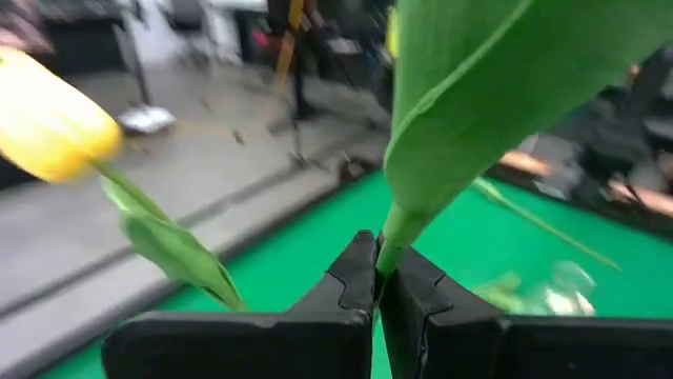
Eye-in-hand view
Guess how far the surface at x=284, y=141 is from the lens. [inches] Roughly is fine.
Roughly 114 in from the viewpoint.
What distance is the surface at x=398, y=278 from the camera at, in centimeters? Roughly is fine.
Its depth is about 8 cm.
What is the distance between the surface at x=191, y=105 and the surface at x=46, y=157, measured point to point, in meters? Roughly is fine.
About 3.85 m, straight-line.
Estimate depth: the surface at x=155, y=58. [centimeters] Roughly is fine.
Around 434 cm.
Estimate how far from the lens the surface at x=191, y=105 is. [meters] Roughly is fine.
The surface at x=191, y=105 sits about 3.56 m away.
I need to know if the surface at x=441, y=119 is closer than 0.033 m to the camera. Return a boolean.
false
